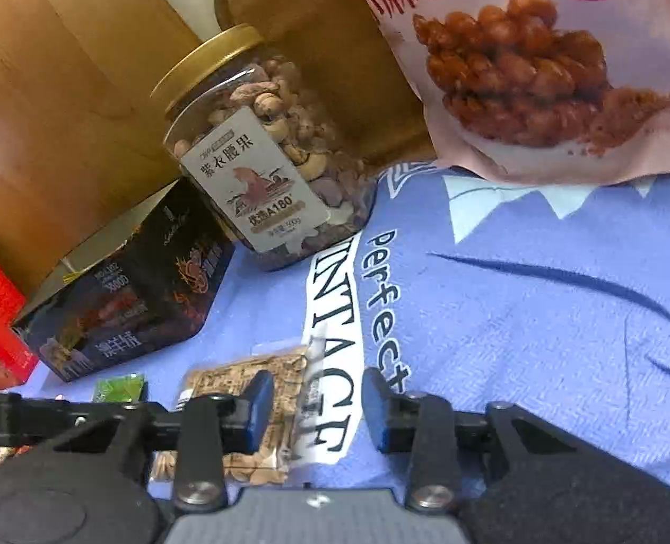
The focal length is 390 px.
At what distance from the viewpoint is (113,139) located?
1.064ft

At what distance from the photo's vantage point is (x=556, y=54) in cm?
13.5

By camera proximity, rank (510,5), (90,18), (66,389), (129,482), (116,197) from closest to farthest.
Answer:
(129,482) → (510,5) → (90,18) → (66,389) → (116,197)

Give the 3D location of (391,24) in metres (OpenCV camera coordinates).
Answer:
(0.035, -0.148, 0.201)

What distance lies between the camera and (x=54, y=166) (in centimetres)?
33.9

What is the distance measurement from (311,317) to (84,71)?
11.93 inches

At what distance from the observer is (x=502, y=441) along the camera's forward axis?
2.92 inches

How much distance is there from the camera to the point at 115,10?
0.236 meters

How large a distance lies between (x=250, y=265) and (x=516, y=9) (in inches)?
10.22

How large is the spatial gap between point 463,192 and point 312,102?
11.8 cm

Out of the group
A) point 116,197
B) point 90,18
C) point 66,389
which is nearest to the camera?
point 90,18

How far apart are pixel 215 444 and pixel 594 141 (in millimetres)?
199

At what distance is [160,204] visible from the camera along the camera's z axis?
0.278 meters

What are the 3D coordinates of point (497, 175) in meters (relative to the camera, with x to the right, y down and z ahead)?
(0.097, -0.058, 0.216)

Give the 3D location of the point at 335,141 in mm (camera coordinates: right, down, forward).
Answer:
(0, -89, 258)

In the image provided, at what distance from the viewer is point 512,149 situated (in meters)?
0.197

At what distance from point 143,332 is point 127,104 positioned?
0.206 meters

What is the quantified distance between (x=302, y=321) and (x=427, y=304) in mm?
76

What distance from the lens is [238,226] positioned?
270 millimetres

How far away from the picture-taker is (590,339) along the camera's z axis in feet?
0.394

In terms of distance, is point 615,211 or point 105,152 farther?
point 105,152

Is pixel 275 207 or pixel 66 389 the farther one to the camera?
pixel 66 389

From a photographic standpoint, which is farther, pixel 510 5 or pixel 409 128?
pixel 409 128
